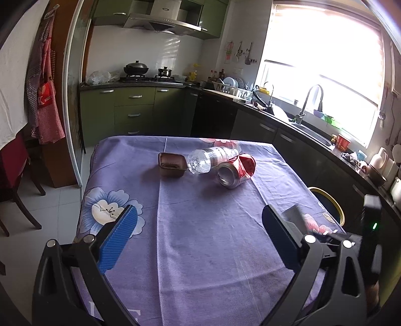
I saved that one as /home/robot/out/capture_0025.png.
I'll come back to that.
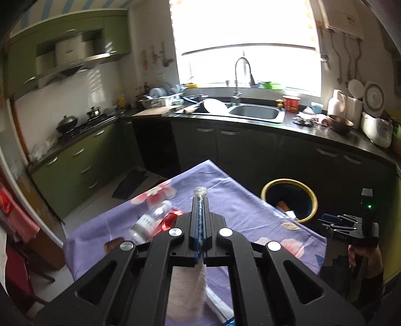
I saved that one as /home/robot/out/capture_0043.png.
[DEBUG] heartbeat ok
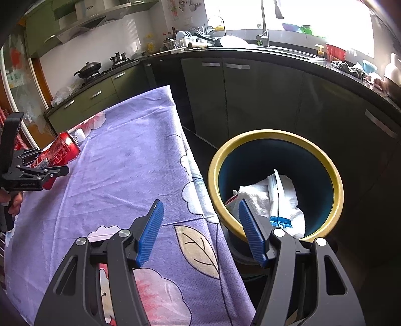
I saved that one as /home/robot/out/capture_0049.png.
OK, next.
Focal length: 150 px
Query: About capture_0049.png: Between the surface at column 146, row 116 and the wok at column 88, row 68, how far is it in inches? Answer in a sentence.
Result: The segment joining the wok at column 88, row 68 and the surface at column 146, row 116 has a length of 70.8 inches.
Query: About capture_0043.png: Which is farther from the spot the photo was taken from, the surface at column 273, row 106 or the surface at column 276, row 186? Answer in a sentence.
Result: Comparing the surface at column 273, row 106 with the surface at column 276, row 186, the object at greater depth is the surface at column 273, row 106.
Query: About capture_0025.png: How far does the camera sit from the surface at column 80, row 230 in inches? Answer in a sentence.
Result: The image puts the surface at column 80, row 230 at a depth of 7.4 inches.
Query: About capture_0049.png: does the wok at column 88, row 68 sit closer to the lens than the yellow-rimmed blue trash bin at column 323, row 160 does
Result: Nope
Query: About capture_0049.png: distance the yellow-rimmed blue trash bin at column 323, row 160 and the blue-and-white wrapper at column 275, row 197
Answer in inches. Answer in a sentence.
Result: Going straight from the yellow-rimmed blue trash bin at column 323, row 160 to the blue-and-white wrapper at column 275, row 197 covers 4.8 inches.
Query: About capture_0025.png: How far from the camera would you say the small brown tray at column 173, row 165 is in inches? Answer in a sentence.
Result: The small brown tray at column 173, row 165 sits 14.9 inches from the camera.
